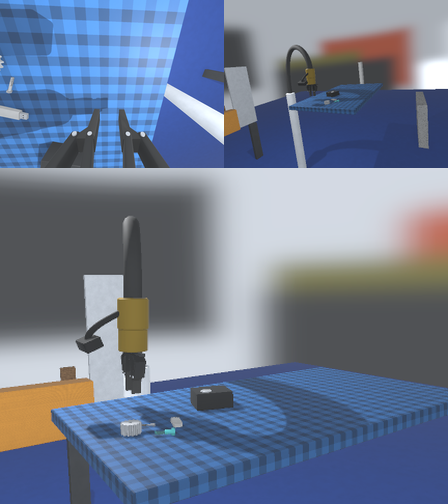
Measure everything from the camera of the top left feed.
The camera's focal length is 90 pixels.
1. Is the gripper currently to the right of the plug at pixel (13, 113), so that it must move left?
yes
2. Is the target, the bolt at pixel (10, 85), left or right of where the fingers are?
left
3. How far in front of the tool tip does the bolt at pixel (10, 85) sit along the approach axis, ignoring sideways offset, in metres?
0.028 metres
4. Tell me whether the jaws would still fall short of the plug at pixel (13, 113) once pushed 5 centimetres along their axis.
no
